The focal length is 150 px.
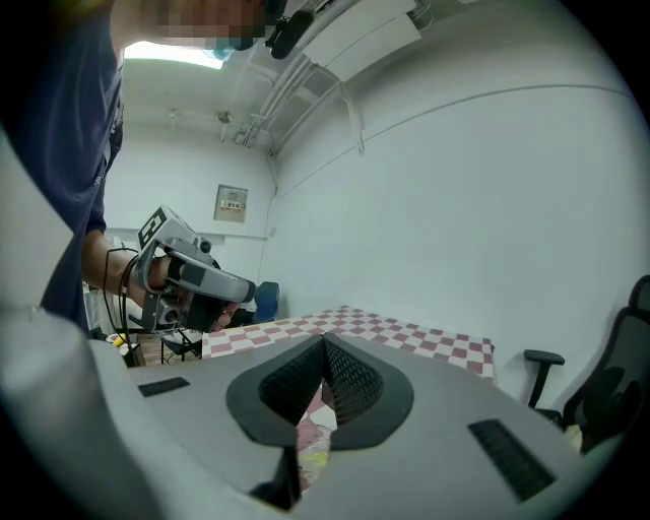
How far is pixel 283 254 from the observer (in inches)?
81.78

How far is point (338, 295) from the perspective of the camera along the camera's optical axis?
1282mm

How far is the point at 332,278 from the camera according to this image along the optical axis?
4.395 feet

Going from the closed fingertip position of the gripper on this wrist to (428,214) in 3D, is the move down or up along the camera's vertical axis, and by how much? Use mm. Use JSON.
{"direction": "up", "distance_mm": 295}

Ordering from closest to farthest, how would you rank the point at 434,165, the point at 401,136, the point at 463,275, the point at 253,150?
the point at 463,275, the point at 434,165, the point at 401,136, the point at 253,150

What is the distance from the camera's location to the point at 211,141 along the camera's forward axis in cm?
172.7

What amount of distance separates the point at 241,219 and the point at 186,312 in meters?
2.375

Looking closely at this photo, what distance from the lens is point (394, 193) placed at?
3.028 feet

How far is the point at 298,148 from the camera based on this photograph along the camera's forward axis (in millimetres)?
1929

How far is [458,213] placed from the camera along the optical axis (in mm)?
638

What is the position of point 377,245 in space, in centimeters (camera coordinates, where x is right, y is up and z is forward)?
(36.1, 8.1, 102.0)

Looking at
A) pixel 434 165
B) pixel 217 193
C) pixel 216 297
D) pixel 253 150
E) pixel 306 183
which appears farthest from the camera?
pixel 253 150

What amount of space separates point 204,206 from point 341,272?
212.2 centimetres

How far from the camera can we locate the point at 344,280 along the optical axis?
1.233m

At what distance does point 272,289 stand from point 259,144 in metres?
2.386

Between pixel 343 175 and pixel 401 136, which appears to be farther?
pixel 343 175

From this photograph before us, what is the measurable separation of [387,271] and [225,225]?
2229 millimetres

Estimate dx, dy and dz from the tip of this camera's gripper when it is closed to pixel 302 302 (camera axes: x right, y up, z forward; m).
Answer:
(-0.252, -0.463, 1.589)

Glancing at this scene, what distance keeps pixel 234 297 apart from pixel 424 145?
120.4cm

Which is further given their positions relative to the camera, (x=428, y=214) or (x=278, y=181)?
(x=278, y=181)

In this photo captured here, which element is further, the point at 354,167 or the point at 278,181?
the point at 278,181

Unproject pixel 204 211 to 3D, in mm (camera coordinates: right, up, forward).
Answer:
(-1718, 647, 1814)

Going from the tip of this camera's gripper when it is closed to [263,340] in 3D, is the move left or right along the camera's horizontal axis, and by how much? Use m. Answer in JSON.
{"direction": "left", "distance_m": 0.273}

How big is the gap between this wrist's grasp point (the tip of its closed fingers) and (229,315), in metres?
0.155

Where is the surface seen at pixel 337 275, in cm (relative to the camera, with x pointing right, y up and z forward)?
(11.0, -16.1, 129.9)

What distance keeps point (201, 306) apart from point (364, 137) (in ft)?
4.969

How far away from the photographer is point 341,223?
127.8 cm
